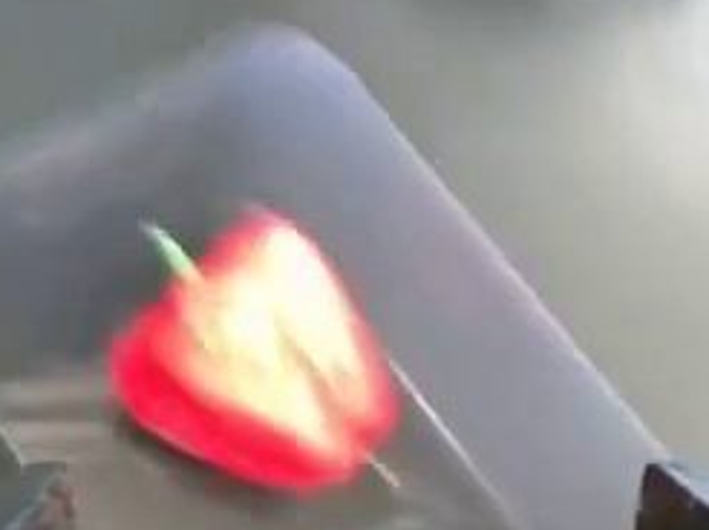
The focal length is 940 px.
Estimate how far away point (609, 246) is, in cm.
37.0
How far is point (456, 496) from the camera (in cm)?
31.8
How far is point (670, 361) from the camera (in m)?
0.357
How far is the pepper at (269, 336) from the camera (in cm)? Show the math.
Real size ~ 7.1 cm
Edges: (222, 469), (306, 236)
Apparent size = sqrt((306 - 222)**2 + (469 - 236)**2) = 248 px
Depth = focal length * real size / apparent size = 940 * 7.1 / 248 = 26.9 cm
